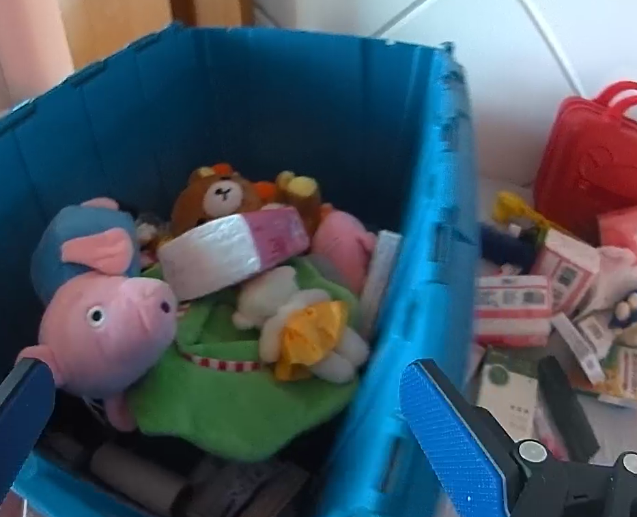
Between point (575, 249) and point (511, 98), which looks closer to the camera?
point (575, 249)

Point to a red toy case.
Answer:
(619, 162)

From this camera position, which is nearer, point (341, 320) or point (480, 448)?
point (480, 448)

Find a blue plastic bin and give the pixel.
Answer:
(414, 251)

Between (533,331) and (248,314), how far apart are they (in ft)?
1.169

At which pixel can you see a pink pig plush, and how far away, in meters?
(107, 312), 0.243 meters

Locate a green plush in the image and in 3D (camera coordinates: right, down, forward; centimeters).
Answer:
[237, 380], at (-5.4, 8.6, 28.2)

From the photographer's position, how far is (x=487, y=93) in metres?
0.691

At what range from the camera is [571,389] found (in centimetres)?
45.4

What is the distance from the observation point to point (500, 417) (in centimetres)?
42.1

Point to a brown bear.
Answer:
(220, 193)

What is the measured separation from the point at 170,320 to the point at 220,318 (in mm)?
63

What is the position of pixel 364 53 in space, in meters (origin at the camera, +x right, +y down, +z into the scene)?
(0.064, -0.241, 0.459)

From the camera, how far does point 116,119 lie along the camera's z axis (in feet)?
1.356

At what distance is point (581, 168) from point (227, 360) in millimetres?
597

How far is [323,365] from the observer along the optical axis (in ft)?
0.958

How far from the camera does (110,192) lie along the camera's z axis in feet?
1.394

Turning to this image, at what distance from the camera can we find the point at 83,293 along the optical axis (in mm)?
251

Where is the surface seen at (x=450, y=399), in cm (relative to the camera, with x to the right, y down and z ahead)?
(3.4, 3.5, 9.9)

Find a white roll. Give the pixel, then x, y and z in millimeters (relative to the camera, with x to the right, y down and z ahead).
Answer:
(216, 254), at (-76, -3, 310)

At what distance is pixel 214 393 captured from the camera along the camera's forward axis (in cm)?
27.3

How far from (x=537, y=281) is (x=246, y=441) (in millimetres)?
421

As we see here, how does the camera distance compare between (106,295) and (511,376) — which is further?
(511,376)
